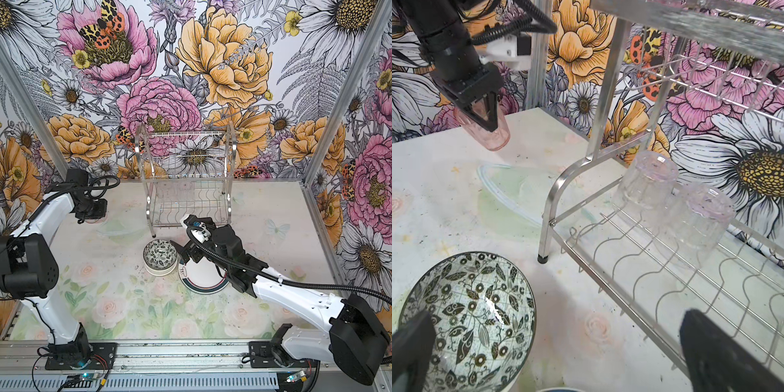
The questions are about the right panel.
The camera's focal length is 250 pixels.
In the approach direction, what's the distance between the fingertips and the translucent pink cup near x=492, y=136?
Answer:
~35.0 cm
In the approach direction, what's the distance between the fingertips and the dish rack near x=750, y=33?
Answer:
~8.5 cm
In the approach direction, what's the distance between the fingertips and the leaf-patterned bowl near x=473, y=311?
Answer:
~12.3 cm
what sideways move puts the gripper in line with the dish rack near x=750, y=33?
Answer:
Right: 10.1 cm
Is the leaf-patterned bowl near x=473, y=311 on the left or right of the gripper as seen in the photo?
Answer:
Left
